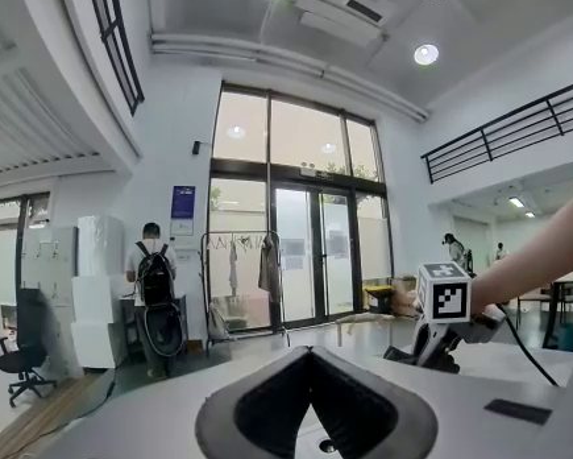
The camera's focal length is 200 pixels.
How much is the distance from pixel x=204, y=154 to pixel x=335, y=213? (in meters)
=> 2.24 metres
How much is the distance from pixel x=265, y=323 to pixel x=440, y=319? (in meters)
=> 2.84 metres
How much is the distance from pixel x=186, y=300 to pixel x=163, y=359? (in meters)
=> 0.79 metres
